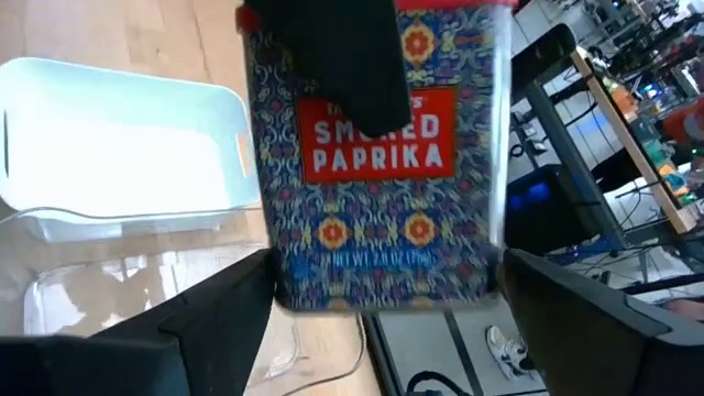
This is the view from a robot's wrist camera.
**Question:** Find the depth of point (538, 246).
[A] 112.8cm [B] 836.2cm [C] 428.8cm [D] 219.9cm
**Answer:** [D]

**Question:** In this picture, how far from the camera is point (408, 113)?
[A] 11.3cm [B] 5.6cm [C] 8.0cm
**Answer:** [C]

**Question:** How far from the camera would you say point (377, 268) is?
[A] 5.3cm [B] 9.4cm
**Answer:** [B]

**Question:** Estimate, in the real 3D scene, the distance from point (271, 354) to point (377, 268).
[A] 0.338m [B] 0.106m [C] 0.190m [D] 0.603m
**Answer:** [A]

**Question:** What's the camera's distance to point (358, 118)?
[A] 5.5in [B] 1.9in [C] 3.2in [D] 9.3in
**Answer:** [C]

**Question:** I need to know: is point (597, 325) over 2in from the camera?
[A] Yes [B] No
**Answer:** [A]

